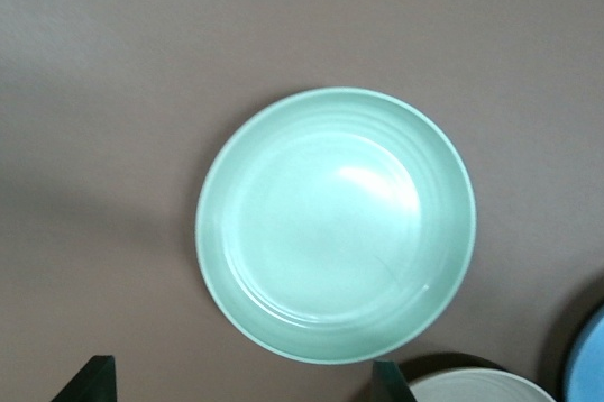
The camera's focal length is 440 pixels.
What advance is still needed to bring the fingertips level with the mint-green plate located at (337, 213)? A rough figure will do. Don't use digits.
Answer:
sixteen centimetres
What advance is still needed to bring the fingertips level with the blue plate located at (596, 374)? A rough figure will do. Don't use digits.
Answer:
twenty centimetres
Find how much the mint-green plate located at (337, 213) is above or below the end effector axis, per the wrist camera. A rough figure will do. Don't use digits.
Answer:
five centimetres up
